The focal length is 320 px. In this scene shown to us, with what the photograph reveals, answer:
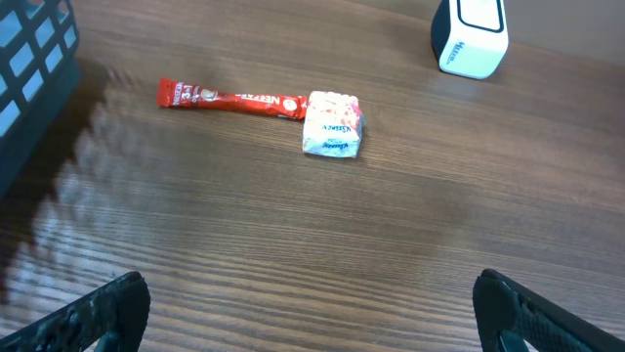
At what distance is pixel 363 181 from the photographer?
0.31 metres

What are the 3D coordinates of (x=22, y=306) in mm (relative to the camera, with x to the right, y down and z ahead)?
(-180, 80, 194)

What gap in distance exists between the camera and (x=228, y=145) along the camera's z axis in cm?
30.4

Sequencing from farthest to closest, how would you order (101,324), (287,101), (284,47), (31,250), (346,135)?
1. (284,47)
2. (287,101)
3. (346,135)
4. (31,250)
5. (101,324)

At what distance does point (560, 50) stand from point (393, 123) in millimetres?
489

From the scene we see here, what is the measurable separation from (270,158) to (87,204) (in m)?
0.15

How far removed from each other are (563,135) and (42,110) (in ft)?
1.96

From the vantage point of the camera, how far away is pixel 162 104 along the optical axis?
1.028 feet

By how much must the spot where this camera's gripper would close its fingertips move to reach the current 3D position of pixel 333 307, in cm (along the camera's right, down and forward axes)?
(1.6, 6.2, 13.6)

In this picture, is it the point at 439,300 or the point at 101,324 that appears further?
the point at 439,300

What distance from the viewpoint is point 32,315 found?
193 mm

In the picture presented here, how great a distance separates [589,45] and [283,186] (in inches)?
27.07

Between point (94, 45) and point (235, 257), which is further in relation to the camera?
point (94, 45)

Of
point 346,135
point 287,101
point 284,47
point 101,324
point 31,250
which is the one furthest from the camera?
point 284,47

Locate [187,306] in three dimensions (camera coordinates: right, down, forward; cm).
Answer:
(-8.5, 8.7, 21.2)

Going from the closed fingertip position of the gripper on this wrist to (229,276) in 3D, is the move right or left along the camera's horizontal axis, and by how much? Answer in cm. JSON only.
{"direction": "left", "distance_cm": 6.1}

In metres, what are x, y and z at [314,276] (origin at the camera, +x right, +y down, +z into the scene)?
(0.001, 0.076, 0.243)

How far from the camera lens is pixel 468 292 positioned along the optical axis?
260 millimetres

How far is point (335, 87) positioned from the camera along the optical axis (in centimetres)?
39.4

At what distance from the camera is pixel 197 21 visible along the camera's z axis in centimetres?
42.4

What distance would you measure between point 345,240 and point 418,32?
429 millimetres

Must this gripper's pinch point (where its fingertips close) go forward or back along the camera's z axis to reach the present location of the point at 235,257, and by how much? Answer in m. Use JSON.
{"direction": "forward", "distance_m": 0.144}

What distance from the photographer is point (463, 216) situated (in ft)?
1.01

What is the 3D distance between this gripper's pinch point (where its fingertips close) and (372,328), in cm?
15.9

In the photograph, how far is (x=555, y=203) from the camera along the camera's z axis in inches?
13.63

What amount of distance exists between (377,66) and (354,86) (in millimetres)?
69

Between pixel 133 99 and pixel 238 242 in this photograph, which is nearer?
pixel 238 242
